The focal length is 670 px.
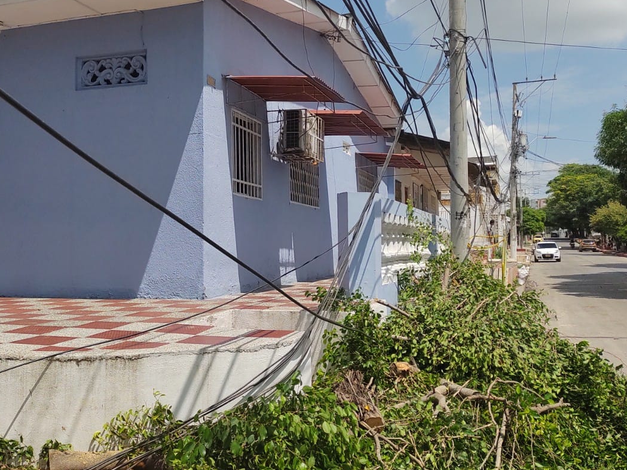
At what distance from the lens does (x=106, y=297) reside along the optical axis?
22.1 feet

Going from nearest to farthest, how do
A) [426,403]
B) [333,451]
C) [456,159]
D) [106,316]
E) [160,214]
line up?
[333,451]
[426,403]
[106,316]
[160,214]
[456,159]

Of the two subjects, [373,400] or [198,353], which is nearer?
[198,353]

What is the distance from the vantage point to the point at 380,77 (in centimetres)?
1160

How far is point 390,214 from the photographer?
700cm

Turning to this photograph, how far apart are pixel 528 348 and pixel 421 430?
150 centimetres

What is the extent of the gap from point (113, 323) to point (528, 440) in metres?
2.91

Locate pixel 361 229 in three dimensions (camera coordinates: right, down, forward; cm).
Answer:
(43, -5, 603)

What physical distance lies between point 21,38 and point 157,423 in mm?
5265

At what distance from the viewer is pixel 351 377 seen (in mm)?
4746

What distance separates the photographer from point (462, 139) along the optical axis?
26.0 ft

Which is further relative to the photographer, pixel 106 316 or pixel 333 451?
pixel 106 316

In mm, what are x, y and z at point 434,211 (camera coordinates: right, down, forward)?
(4249, -827, 24003)

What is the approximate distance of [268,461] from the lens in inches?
131

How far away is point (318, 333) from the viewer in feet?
15.3

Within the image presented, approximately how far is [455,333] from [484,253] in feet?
24.7

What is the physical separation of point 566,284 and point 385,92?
392 inches

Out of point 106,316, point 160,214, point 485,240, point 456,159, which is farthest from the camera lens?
point 485,240

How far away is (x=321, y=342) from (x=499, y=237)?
20.5 metres

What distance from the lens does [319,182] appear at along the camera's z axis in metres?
10.1

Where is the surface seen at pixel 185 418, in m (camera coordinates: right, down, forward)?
(-0.71, 1.01, 3.70)

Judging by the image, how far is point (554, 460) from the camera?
4.30 meters

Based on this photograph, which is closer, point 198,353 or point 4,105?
point 198,353
